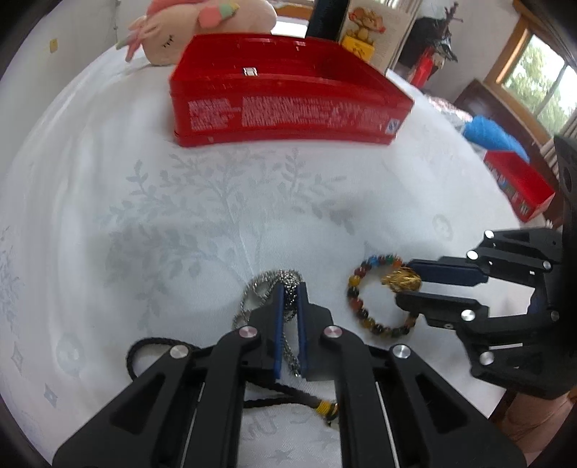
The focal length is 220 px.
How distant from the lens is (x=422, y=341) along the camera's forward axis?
0.431 feet

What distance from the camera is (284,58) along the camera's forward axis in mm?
292

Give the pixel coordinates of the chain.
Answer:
[288,292]

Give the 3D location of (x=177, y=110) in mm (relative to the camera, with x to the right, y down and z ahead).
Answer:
(-91, -102, 141)

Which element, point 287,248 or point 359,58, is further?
point 359,58

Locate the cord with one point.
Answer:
[151,351]

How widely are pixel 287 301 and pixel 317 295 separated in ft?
0.081

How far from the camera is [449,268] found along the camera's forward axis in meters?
0.113

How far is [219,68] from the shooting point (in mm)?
274

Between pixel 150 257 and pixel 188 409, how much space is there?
10.3 cm

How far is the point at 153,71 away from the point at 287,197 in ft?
1.201

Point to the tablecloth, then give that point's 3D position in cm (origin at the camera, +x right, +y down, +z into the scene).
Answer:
[202, 201], at (-6.4, -2.6, 15.2)

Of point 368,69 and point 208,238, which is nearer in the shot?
point 208,238

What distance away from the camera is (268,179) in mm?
173

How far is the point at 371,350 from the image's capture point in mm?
72

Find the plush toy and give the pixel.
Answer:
(188, 25)

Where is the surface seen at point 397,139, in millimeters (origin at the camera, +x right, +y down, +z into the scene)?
(146, -131, 252)

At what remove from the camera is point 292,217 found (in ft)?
0.525

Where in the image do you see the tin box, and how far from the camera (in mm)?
(284, 104), 164 mm

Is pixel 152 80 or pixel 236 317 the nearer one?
pixel 236 317

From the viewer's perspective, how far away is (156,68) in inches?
10.21

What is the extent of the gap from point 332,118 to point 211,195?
133 mm
